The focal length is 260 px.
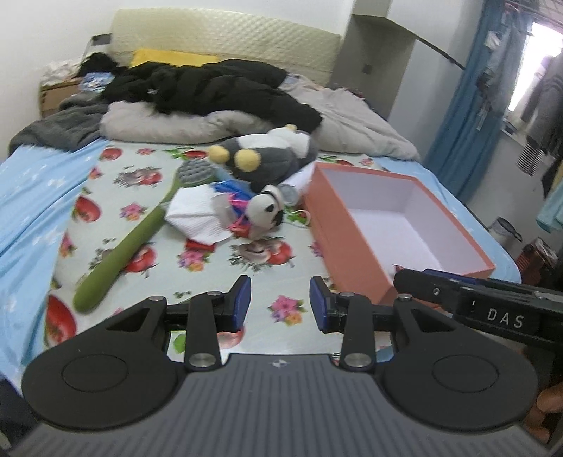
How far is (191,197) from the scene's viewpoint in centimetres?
48.5

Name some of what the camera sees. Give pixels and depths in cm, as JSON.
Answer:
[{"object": "folded white cloth", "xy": [197, 218], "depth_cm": 46.7}, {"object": "long green brush", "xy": [130, 239], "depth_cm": 39.6}, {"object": "open pink box", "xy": [348, 236], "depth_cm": 41.4}, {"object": "grey duvet", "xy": [355, 123], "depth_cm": 109.1}, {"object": "small panda plush", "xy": [266, 211], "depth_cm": 45.7}, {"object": "blue curtain", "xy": [468, 91], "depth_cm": 180.6}]

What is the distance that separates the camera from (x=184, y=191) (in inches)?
19.56

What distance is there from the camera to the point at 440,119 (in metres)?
2.111

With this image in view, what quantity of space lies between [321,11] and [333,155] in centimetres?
169.4

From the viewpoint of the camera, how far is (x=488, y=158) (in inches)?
71.88

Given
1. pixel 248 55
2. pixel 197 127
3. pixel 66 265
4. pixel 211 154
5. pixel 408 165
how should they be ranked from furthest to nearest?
pixel 248 55 > pixel 408 165 > pixel 197 127 > pixel 211 154 > pixel 66 265

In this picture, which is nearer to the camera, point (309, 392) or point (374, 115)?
point (309, 392)

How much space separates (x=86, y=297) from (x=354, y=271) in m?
0.408

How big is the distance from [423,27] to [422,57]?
0.877 feet

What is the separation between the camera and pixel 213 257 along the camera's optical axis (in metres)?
0.447

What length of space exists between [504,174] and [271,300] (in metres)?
2.489

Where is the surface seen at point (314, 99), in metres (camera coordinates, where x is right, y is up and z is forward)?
(0.163, 0.590, 1.173)

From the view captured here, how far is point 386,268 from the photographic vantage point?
0.511 m

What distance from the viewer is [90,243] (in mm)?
384

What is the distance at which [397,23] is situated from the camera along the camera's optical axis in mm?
1381

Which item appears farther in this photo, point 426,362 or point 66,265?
point 66,265

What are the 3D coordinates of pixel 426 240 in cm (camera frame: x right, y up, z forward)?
(37.2, -5.0, 59.8)
